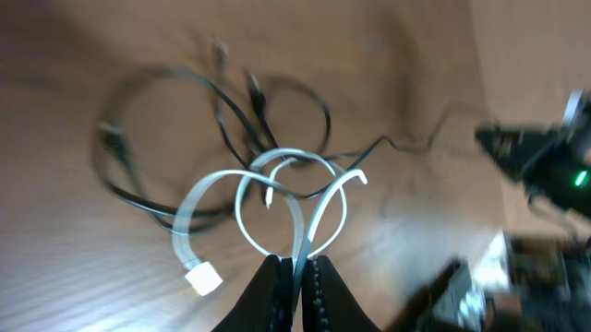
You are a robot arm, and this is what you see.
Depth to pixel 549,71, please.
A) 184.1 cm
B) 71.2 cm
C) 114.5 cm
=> B
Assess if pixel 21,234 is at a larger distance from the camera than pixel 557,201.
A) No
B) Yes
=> A
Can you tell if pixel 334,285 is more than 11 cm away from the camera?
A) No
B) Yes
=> A
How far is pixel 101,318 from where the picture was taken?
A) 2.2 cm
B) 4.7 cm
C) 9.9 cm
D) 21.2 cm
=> D
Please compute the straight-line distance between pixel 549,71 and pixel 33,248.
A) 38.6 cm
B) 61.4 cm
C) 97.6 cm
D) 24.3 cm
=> C
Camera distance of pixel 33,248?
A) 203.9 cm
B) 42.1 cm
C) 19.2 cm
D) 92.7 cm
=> C
